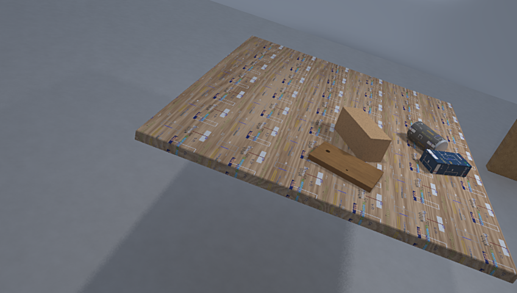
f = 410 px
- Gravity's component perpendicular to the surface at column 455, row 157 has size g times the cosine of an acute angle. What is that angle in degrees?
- 0°.
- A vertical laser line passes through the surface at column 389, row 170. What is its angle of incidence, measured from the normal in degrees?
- 0°.
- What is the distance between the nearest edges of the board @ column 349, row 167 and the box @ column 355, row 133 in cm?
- 2 cm.
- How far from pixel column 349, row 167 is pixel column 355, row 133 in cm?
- 15 cm.
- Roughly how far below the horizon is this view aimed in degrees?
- 31°.
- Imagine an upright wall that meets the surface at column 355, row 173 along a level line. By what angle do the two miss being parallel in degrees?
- 90°.
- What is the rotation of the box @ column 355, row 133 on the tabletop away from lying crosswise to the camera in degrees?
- 74°.
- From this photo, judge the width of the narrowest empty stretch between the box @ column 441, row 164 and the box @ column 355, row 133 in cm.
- 16 cm.
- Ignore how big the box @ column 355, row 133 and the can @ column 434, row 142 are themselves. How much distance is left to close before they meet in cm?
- 19 cm.
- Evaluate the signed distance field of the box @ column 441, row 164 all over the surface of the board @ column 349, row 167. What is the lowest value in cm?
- 19 cm.
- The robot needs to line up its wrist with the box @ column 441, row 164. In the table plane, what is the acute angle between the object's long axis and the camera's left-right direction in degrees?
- 11°.
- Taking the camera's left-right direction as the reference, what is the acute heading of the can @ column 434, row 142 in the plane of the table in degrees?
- 64°.
